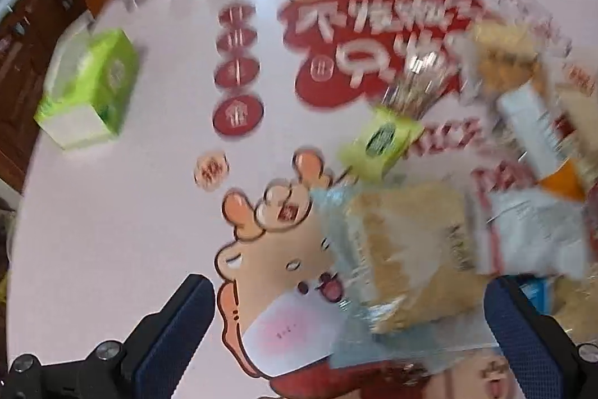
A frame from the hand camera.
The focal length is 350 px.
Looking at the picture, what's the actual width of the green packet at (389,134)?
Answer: approximately 41 millimetres
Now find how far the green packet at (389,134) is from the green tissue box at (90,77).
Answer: approximately 323 millimetres
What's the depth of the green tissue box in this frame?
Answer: approximately 285 millimetres
